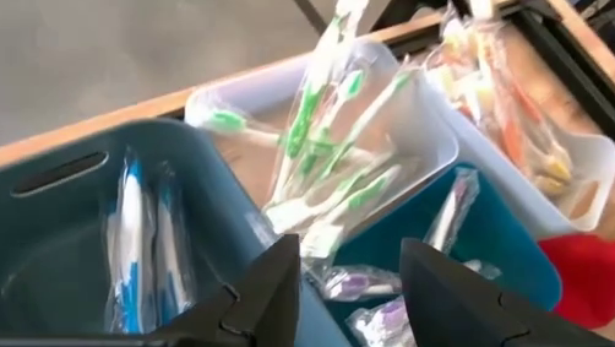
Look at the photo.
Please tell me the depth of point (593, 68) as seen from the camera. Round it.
57 centimetres
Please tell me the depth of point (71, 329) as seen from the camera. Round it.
22 centimetres
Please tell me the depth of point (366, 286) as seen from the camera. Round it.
24 centimetres
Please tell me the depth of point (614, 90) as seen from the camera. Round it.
56 centimetres
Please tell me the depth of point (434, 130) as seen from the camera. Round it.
33 centimetres
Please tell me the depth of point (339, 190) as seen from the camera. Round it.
26 centimetres
